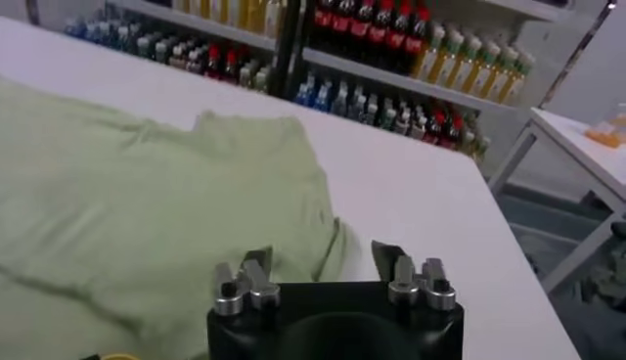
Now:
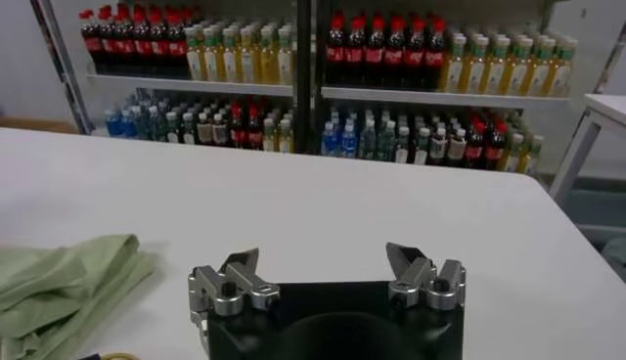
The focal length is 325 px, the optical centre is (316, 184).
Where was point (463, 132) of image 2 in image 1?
[424, 120]
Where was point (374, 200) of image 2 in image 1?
[338, 149]
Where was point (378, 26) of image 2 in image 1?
[368, 1]
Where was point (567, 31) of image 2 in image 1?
[529, 50]
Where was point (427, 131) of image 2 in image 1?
[393, 113]
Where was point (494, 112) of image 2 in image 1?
[455, 109]
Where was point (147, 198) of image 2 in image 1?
[127, 105]
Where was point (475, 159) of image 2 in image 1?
hidden
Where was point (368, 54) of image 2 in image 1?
[354, 25]
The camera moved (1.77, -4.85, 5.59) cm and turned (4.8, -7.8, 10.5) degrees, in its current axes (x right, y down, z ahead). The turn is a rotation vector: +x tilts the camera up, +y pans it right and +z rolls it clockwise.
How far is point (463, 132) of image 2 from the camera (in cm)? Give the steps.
In image 1: (424, 120)
Lens distortion: small
With the camera's turn undone = (424, 120) rotated by (-4.8, 7.8, -10.5) degrees = (462, 122)
Disparity in y = 122 - 132 = -10 px
Pixels from centre = 122 - 184 = -62 px
Depth = (focal length * move down - pixels from centre * move ahead) / disparity = (325 * (-4.85) - (-62) * 5.59) / (-10) = (-1576.25 - (-346.58)) / (-10) = -1229.67 / (-10) = 123.0 cm
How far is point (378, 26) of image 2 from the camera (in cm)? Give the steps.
In image 1: (368, 1)
Lens distortion: small
With the camera's turn undone = (368, 1) rotated by (-4.8, 7.8, -10.5) degrees = (379, 21)
Disparity in y = 21 - 26 = -5 px, too small to triangulate
Depth by eye ~ 114.8 cm
